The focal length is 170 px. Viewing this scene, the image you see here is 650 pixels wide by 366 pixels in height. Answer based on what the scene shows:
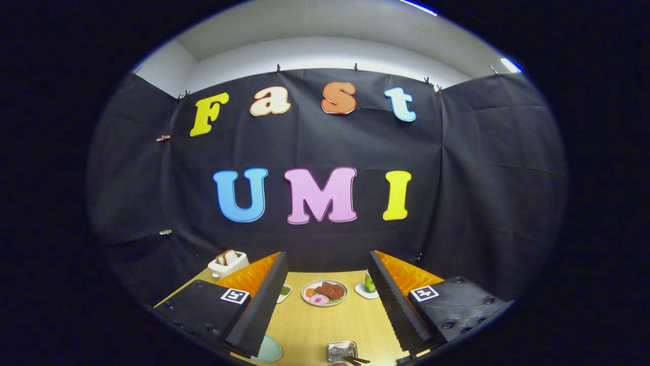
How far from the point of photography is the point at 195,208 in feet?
2.518

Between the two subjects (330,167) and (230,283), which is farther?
(330,167)

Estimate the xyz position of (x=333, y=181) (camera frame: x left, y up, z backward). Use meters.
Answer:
(-0.022, 0.047, -0.796)

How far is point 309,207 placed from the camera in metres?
0.804

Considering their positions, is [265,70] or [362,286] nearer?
[362,286]

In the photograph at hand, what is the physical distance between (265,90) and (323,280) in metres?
1.166

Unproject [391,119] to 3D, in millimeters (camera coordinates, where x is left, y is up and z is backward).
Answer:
(-339, 432, -779)

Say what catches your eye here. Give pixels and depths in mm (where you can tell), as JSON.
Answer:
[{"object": "white coaster", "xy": [366, 294], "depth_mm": 558}, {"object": "pale blue-green plate", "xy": [269, 349]}, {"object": "small shiny metal holder", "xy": [341, 351]}, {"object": "wooden table", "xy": [325, 320]}]

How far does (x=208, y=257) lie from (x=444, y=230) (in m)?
1.532

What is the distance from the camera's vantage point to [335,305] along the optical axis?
1.688 ft

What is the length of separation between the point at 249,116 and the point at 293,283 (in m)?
1.006

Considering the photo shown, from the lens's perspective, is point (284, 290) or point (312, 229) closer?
point (284, 290)

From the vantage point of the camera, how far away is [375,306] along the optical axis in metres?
0.482

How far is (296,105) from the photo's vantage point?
29.00 inches

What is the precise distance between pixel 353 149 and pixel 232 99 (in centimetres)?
77.0

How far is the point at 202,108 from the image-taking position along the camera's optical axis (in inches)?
26.94

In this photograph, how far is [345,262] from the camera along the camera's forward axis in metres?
0.854

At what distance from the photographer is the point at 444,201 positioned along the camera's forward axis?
81.6cm
